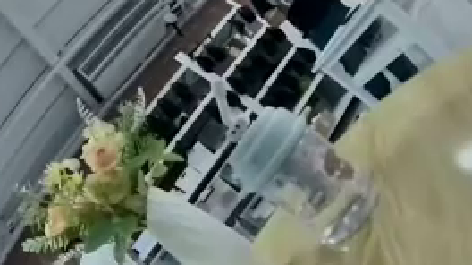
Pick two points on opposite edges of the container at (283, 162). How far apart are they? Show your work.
True size ≈ 7.7 cm
Edges: (283, 208), (329, 144)
Size in pixels = √((329 − 283)² + (208 − 144)²) = 79 px
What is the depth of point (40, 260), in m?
3.04
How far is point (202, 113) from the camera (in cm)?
275.6
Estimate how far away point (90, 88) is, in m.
3.02
